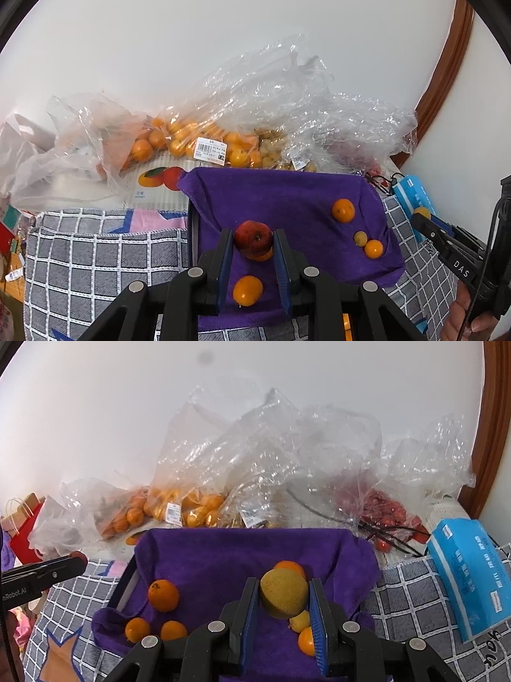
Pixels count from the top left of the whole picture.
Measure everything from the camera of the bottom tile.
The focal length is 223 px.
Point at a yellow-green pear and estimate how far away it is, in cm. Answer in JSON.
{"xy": [284, 598], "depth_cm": 10.6}
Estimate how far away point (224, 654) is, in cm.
6.8
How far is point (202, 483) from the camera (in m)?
0.364
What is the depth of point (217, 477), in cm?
35.7
